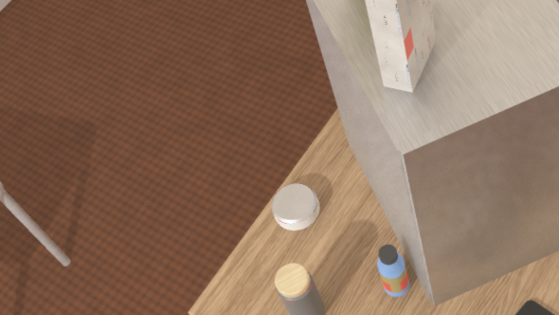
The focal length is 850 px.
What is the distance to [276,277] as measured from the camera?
1.353 metres

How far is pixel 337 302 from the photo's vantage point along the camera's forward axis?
1440 mm

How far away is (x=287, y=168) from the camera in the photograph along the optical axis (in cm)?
271.7

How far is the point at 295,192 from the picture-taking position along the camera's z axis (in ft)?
5.065

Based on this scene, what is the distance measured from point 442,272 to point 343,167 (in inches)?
13.75

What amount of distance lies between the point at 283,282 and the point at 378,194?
0.251 metres

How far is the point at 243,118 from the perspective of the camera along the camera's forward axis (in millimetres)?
2877

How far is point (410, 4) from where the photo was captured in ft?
3.269

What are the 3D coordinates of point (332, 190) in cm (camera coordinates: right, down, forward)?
(9.8, 6.1, 156.9)

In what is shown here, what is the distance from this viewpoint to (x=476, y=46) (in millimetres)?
1103

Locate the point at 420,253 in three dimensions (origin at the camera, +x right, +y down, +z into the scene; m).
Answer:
(0.210, 0.144, 1.259)

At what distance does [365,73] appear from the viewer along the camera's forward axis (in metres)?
1.121

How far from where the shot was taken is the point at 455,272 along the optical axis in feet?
4.352

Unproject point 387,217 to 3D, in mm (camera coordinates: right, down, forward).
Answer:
(191, 106, 1491)

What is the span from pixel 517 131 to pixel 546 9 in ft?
0.563
